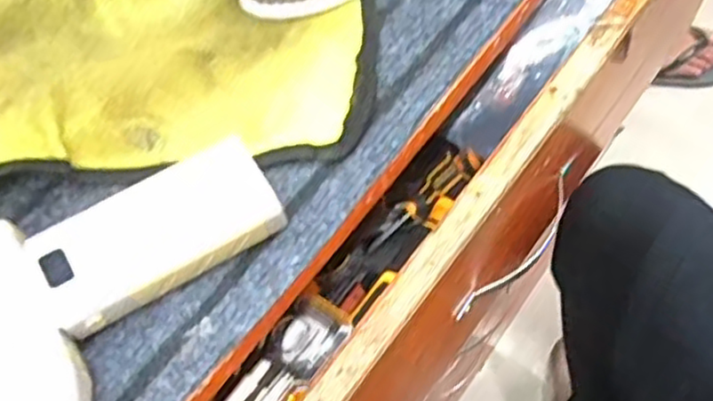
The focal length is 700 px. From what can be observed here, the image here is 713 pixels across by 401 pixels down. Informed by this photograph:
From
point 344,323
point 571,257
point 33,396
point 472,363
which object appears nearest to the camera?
point 33,396

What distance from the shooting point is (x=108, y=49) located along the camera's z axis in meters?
0.382

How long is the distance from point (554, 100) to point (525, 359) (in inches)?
28.49

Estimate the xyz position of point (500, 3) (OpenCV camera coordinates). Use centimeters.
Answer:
(7.9, -10.6, 37.9)

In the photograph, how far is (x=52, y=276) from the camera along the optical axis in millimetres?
298

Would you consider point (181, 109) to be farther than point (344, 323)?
No

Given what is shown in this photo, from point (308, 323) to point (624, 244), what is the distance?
0.319 meters

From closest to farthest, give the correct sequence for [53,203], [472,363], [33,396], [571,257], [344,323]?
[33,396]
[53,203]
[344,323]
[571,257]
[472,363]

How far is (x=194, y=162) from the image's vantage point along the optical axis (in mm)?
326

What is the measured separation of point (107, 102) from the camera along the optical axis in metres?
0.356

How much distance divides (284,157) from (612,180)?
401 mm

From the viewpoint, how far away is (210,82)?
36.8 centimetres

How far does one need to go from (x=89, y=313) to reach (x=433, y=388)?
77.8 centimetres

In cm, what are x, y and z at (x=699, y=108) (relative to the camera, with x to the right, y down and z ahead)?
(63.0, -16.8, 124.9)

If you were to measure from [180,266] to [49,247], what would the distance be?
0.055m

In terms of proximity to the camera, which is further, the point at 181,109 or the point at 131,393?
the point at 181,109

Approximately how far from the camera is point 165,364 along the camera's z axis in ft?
1.010

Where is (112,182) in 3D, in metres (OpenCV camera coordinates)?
(-0.118, -0.008, 0.352)

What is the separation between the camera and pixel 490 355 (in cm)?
101.2

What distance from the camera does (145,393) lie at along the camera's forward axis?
0.994 ft

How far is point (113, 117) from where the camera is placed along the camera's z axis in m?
0.352

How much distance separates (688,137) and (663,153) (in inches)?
2.16

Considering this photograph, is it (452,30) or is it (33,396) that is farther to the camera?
(452,30)
